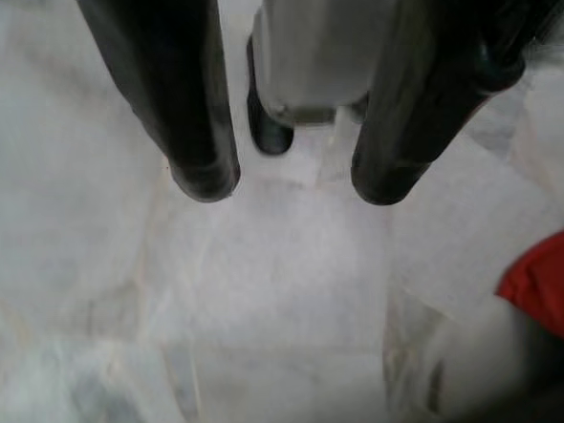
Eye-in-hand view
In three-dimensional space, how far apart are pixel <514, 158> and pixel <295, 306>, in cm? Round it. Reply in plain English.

Roughly 48 cm in a straight line.

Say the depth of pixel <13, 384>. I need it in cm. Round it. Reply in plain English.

Around 56 cm.

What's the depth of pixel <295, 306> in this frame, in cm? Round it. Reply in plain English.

Close to 63 cm.

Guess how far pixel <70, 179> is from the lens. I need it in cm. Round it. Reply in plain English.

56 cm from the camera.

